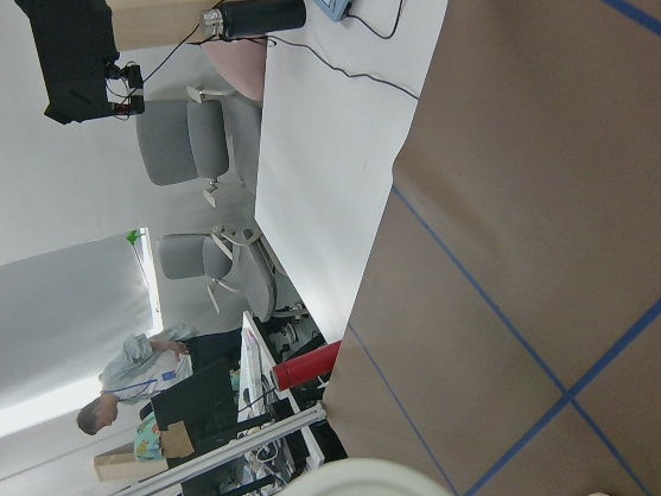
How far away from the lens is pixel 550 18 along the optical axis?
557 millimetres

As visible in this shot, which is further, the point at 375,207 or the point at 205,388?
the point at 205,388

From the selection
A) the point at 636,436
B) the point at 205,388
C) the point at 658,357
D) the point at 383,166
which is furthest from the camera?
the point at 205,388

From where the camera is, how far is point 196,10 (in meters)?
1.151

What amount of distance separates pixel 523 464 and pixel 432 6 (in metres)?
0.695

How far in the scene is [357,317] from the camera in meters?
1.146

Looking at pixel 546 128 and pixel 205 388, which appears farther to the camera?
pixel 205 388

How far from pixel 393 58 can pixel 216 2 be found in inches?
17.78

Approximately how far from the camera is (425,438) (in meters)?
1.032

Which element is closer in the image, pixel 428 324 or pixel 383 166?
pixel 428 324

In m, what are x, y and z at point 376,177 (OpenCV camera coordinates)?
(0.095, -0.145, 1.123)

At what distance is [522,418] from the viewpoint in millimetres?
775

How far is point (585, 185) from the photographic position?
579 mm

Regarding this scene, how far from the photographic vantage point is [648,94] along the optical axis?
49.3 centimetres

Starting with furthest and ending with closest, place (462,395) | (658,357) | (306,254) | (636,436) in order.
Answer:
(306,254) → (462,395) → (636,436) → (658,357)

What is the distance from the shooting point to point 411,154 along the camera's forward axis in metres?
0.826

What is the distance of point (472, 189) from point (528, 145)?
115 millimetres

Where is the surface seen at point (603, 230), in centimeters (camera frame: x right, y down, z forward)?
(28.3, -1.8, 57.6)

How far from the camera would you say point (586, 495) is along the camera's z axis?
2.322 feet

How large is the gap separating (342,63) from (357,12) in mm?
119

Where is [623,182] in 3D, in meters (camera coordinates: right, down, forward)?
(0.285, -0.064, 0.540)

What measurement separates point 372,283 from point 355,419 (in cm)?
42.4

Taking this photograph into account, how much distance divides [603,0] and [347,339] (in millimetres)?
869
